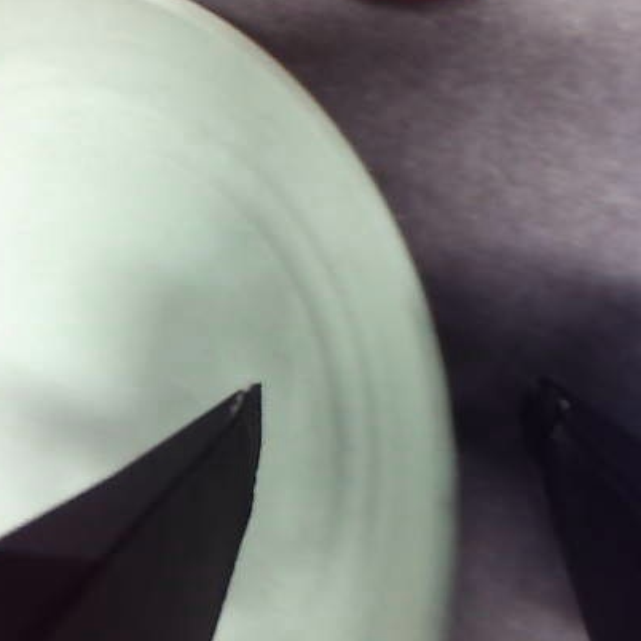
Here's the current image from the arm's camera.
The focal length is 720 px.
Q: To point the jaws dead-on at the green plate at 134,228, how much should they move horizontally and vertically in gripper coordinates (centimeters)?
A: To center the green plate at 134,228 on the tool axis, the gripper moves 6.0 cm left and 2.1 cm up.
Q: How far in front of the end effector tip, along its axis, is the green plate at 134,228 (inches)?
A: 1.7 in or so.
